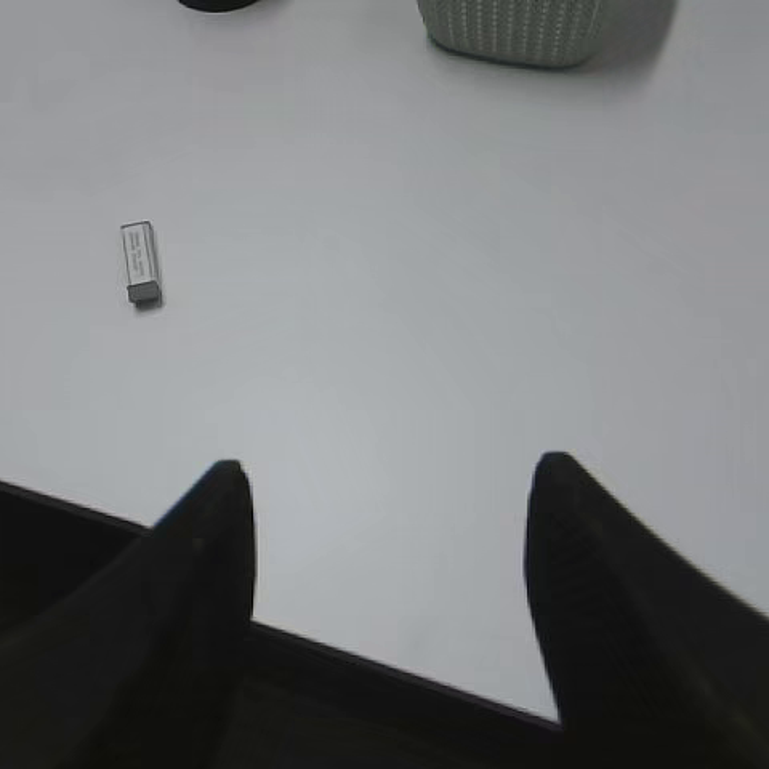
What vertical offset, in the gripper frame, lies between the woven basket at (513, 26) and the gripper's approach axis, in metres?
Move 0.056 m up.

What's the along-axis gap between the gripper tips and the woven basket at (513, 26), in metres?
Estimated 0.435 m.

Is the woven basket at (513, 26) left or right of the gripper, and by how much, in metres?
Approximately 0.084 m to the right.

